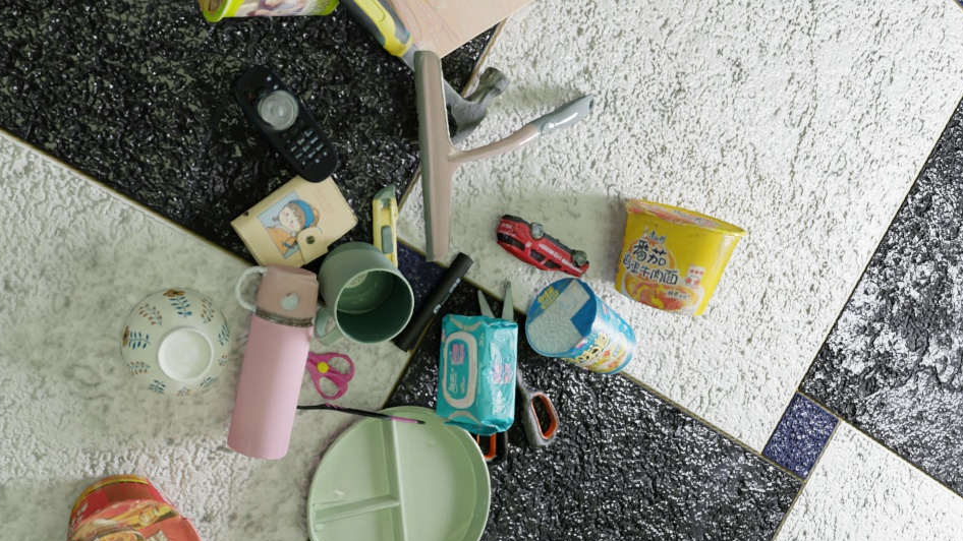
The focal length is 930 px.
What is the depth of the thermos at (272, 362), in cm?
97.4
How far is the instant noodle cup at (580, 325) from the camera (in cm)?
110.4
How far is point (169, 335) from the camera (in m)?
0.924
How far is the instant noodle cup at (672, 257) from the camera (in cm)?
110.5
